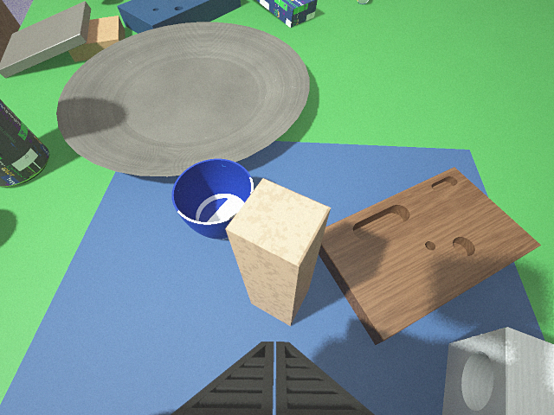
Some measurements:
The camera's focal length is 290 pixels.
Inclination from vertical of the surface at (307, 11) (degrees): 9 degrees
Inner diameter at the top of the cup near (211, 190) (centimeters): 5.2 cm
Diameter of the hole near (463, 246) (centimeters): 1.4 cm
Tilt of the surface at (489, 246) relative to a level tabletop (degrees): 0 degrees
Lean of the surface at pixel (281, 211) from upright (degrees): 90 degrees
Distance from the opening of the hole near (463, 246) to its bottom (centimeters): 0.9 cm
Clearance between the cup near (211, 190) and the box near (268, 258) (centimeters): 3.0 cm
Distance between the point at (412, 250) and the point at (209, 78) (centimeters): 27.4 cm
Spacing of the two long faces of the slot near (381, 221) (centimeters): 1.5 cm
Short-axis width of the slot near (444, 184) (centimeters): 0.9 cm
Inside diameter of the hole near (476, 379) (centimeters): 2.7 cm
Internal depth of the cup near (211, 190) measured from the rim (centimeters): 3.7 cm
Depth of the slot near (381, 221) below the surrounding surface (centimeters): 1.2 cm
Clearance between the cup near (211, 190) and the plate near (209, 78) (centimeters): 1.0 cm
